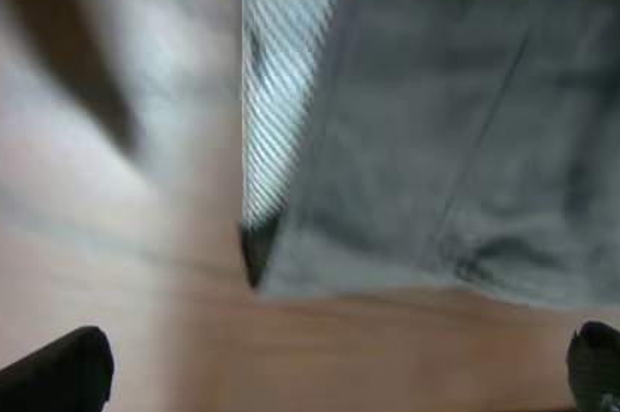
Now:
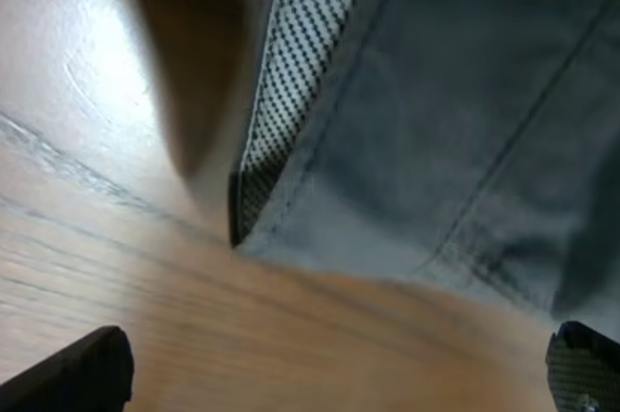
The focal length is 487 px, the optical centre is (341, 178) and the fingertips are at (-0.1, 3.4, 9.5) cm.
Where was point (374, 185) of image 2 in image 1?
[357, 226]
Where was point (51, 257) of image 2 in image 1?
[95, 312]
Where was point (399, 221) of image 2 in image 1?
[383, 248]
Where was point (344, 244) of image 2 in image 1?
[344, 273]
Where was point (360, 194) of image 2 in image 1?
[347, 235]
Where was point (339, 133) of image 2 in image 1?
[319, 193]
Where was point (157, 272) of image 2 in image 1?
[192, 309]
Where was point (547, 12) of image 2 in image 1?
[478, 65]
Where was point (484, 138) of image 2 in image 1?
[439, 173]
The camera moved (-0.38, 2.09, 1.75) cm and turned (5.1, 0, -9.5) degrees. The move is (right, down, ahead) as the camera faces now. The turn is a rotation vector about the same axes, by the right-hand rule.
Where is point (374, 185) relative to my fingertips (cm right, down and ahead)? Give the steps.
Match in image 1: (357, 226)
Lens distortion: small
Corrected for the turn = (357, 226) rotated by (-5.1, 0, 9.5) degrees = (345, 272)
Shift in y = 272 − 185 = 87 px
Pixels from centre = 272 − 178 = 94 px
Depth = (focal length × move down − pixels from centre × move ahead) ÷ shift = (487 × 2.09 − 94 × 1.75) ÷ 87 = (1017.83 − 164.5) ÷ 87 = 853.33 ÷ 87 = 9.8 cm
Right of the camera = (x − centre x) × depth ÷ focal length = (374 − 341) × 9.8 ÷ 487 = 0.7 cm
Down from the camera = (y − centre y) × depth ÷ focal length = (185 − 178) × 9.8 ÷ 487 = 0.1 cm
From the fingertips = (right, down, depth) − fingertips = (0.7, 0.1, 9.8) − (-0.1, 3.4, 9.5) = (0.8, -3.3, 0.3) cm
Is that point where the fingertips would close? no
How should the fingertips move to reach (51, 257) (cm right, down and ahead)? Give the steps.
Match in image 1: (95, 312)
Lens distortion: small
Corrected for the turn = (95, 312) rotated by (-5.1, 0, 9.5) degrees = (66, 316)
Shift in y = 316 − 257 = 59 px
Pixels from centre = 316 − 178 = 138 px
Depth = (focal length × move down − pixels from centre × move ahead) ÷ shift = (487 × 2.09 − 138 × 1.75) ÷ 59 = (1017.83 − 241.5) ÷ 59 = 776.33 ÷ 59 = 13.2 cm
Right of the camera = (x − centre x) × depth ÷ focal length = (51 − 341) × 13.2 ÷ 487 = -7.9 cm
Down from the camera = (y − centre y) × depth ÷ focal length = (257 − 178) × 13.2 ÷ 487 = 2.1 cm
From the fingertips = (right, down, depth) − fingertips = (-7.9, 2.1, 13.2) − (-0.1, 3.4, 9.5) = (-7.8, -1.3, 3.7) cm
Is that point where the fingertips would close? no
